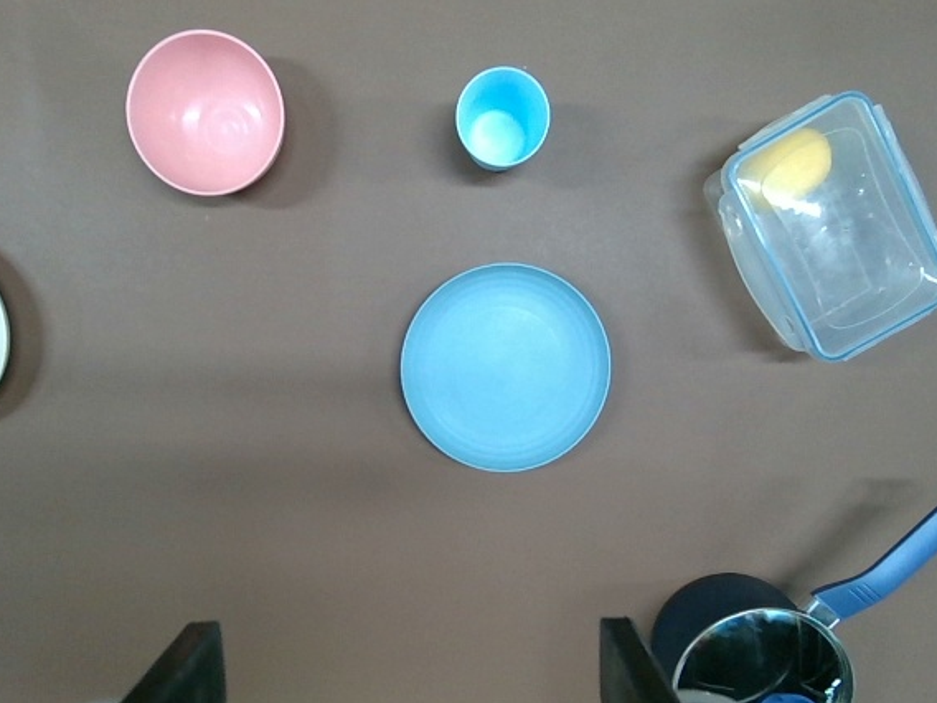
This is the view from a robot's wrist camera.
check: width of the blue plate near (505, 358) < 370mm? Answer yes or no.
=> yes
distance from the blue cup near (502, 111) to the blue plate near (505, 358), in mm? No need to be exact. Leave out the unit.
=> 229
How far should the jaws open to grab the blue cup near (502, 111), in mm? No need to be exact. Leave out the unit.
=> 87
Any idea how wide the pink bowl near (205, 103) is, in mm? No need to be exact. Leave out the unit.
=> 136
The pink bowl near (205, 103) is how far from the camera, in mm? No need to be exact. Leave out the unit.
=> 579
